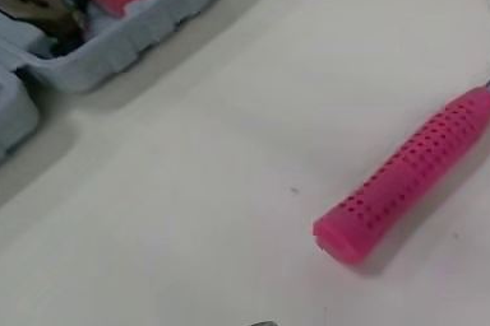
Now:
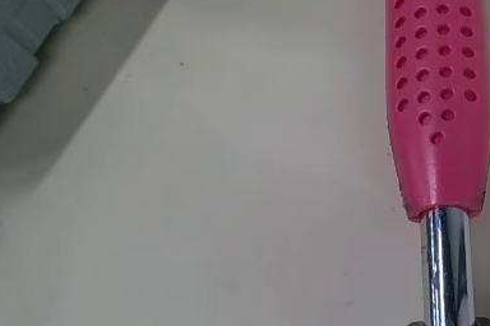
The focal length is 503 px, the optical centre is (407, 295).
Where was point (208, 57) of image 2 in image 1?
[224, 63]
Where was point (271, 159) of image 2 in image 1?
[241, 105]
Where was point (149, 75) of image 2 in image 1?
[194, 67]
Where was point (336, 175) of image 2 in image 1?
[269, 114]
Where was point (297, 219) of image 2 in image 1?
[246, 130]
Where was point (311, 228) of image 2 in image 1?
[251, 134]
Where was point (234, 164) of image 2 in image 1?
[223, 106]
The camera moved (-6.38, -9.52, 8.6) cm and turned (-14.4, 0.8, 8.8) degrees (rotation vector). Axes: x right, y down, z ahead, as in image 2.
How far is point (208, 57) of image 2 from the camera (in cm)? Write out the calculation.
Same point in image 1: (224, 63)
Lens distortion: small
With the camera's turn undone = (224, 63) rotated by (14.4, -0.8, -8.8) degrees = (136, -77)
Shift in y = -77 - 57 = -134 px
Pixels from centre = -77 - 295 = -372 px
Depth = (focal length * move down - pixels from centre * move ahead) / shift = (503 * (-9.52) - (-372) * 8.6) / (-134) = (-4788.56 - (-3199.2)) / (-134) = -1589.36 / (-134) = 11.9 cm
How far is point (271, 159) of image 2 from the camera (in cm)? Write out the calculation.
Same point in image 1: (241, 105)
Lens distortion: small
With the camera's turn undone = (241, 105) rotated by (14.4, -0.8, -8.8) degrees = (168, -25)
Shift in y = -25 - 159 = -184 px
Pixels from centre = -25 - 295 = -320 px
Depth = (focal length * move down - pixels from centre * move ahead) / shift = (503 * (-9.52) - (-320) * 8.6) / (-184) = (-4788.56 - (-2752)) / (-184) = -2036.56 / (-184) = 11.1 cm
